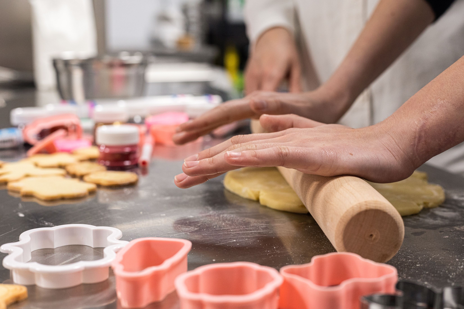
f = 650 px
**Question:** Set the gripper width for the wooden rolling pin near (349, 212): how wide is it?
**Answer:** Around 5.3 cm across.

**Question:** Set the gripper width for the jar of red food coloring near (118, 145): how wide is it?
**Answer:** Around 5.3 cm across.

